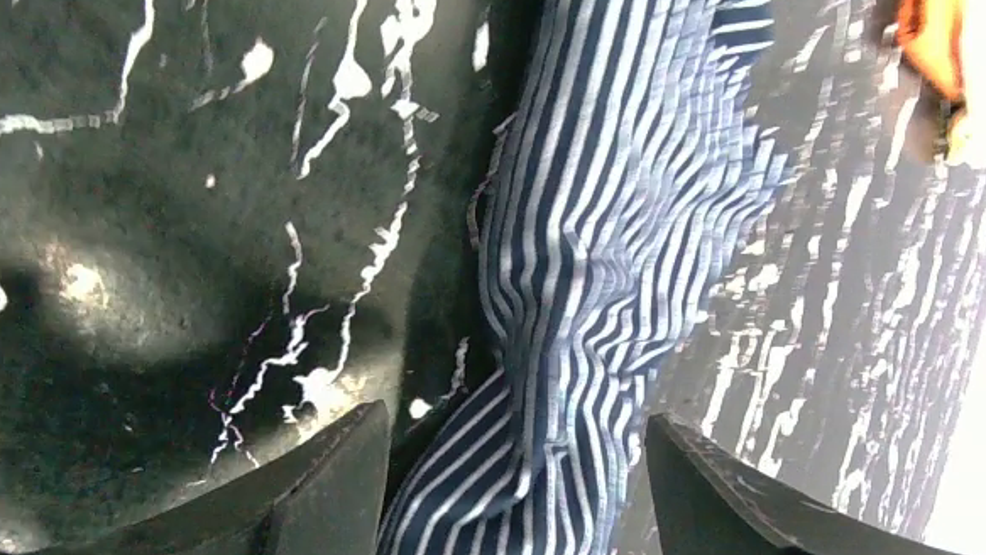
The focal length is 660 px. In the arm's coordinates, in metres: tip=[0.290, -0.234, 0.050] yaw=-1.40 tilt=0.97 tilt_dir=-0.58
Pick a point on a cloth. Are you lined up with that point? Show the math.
Cloth: pixel (636, 175)
Spot straight below the gripper: (420, 392)
Offset right in the image: about 0.046 m
Offset up in the image: about 0.057 m
Image right, in the arm's axes = (cos(yaw), sin(yaw)) = (cos(-1.40), sin(-1.40)) = (0.170, -0.985)
Image up, in the arm's axes = (-sin(yaw), cos(yaw)) = (0.985, 0.170)
Move = offset right * image right + offset up * image up = 0.046 * (0.170, -0.985) + 0.057 * (0.985, 0.170) = (0.064, -0.036) m
New position = tip + move = (0.290, -0.234) + (0.064, -0.036) = (0.354, -0.270) m
Length of the move = sqrt(0.064^2 + (-0.036)^2) = 0.073 m
Lined up (within 0.02 m)? 0.073 >= 0.02, so no
